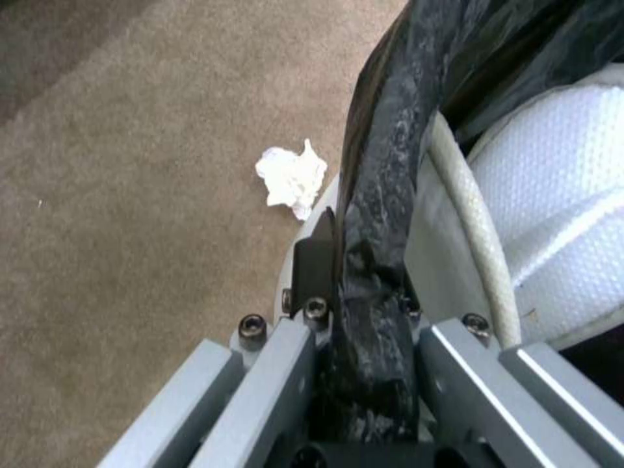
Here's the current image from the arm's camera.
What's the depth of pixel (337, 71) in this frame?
54.5 cm

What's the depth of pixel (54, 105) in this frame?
42.5 cm

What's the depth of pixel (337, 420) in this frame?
8.1 cm

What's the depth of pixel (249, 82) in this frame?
50.2 cm

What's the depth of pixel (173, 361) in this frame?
36.8 cm

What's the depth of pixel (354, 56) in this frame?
56.4 cm

